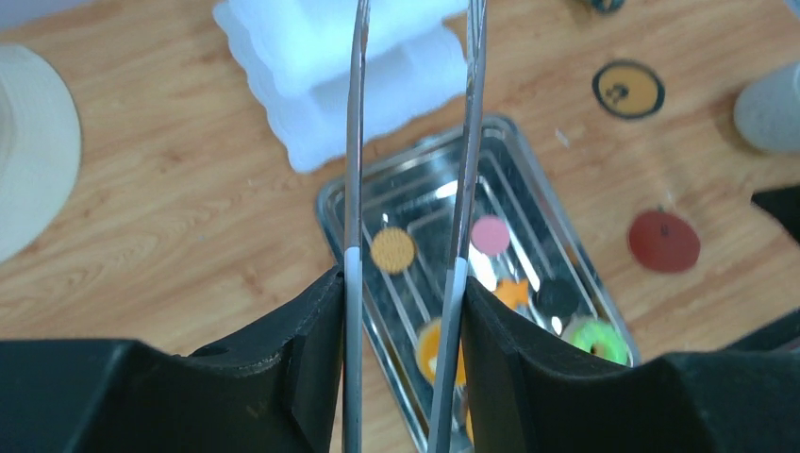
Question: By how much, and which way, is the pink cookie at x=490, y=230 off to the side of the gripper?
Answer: 91 mm to the right

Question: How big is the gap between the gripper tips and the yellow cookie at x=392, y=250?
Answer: approximately 305 mm

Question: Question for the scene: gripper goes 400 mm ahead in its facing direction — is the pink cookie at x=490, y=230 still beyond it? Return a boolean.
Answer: false

